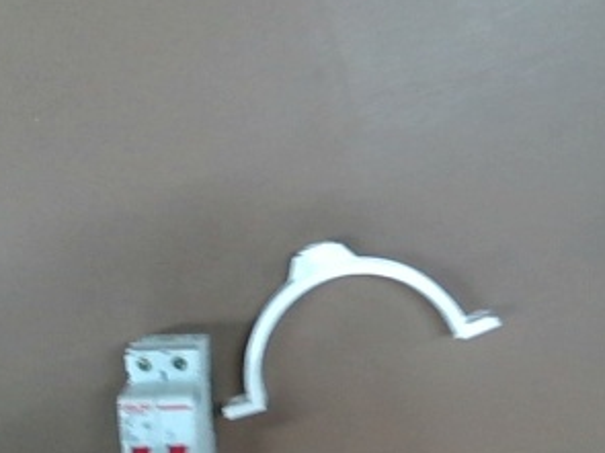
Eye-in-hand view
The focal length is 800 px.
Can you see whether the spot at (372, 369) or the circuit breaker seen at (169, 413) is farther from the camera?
The spot at (372, 369), I'd say.
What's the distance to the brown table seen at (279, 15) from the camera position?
About 41.1 centimeters.
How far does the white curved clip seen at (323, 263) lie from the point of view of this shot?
Depth: 41.3 centimeters.
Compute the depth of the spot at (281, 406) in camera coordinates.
It's about 43.5 centimeters away.
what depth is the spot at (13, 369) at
About 43.4 centimeters.
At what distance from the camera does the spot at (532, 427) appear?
About 43.6 centimeters.
